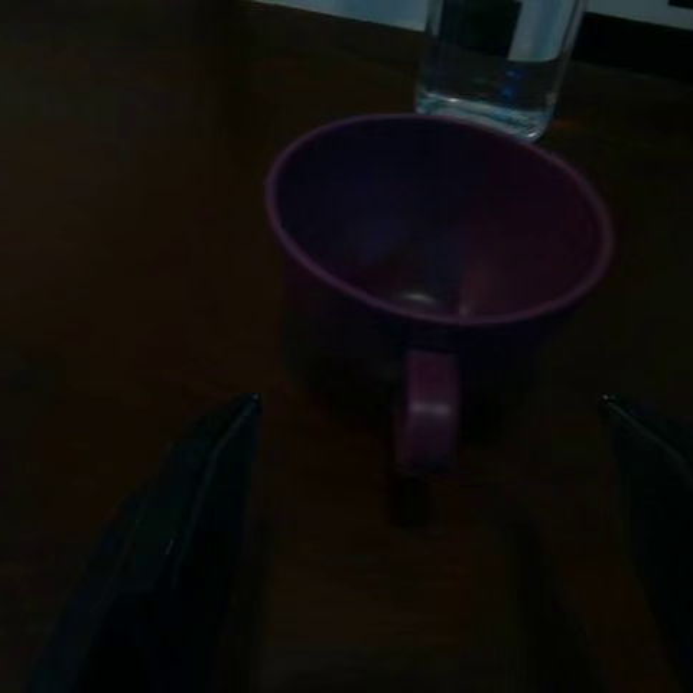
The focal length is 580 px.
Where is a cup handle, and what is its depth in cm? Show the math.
Location: (429, 410)
Edges: (427, 351), (427, 472)
Size in the image = 472 − 351 = 121 px
Real size ≈ 2.8 cm
Depth = focal length × real size ÷ size in the image = 580 × 2.8 ÷ 121 = 13.4 cm
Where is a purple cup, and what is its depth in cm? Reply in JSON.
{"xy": [442, 241], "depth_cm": 20.5}
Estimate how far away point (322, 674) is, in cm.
12.7
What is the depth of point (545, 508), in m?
0.157
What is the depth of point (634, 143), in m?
0.306
